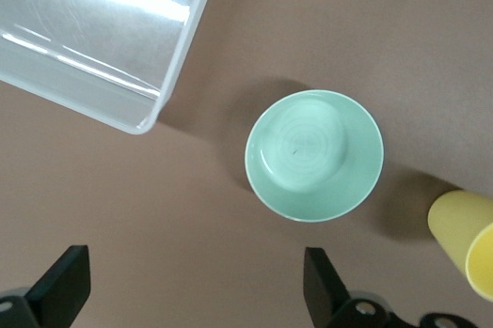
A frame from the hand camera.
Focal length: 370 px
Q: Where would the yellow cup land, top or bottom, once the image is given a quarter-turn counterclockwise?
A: top
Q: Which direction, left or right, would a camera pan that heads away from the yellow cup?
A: left
